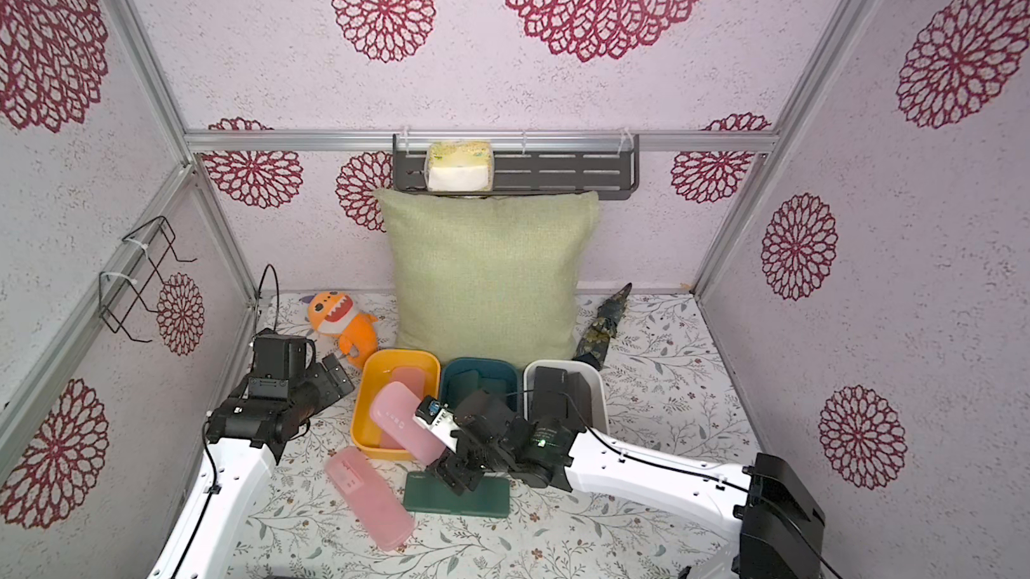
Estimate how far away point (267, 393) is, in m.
0.579
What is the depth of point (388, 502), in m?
0.884
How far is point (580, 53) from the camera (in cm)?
84.6
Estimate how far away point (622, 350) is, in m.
1.125
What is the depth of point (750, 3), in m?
0.790
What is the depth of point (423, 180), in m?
0.915
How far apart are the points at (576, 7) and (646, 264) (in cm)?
64.4
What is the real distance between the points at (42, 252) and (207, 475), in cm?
43.7
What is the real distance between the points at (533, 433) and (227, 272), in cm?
93.2
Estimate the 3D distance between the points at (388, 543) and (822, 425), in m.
0.825
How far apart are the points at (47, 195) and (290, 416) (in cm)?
47.4
